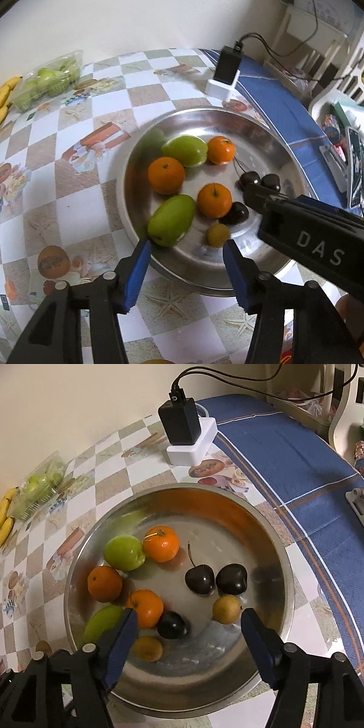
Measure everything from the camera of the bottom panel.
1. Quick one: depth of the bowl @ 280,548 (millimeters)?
143 mm.
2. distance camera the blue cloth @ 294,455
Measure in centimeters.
22.7 cm.
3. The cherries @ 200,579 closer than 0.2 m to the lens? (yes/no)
Yes.
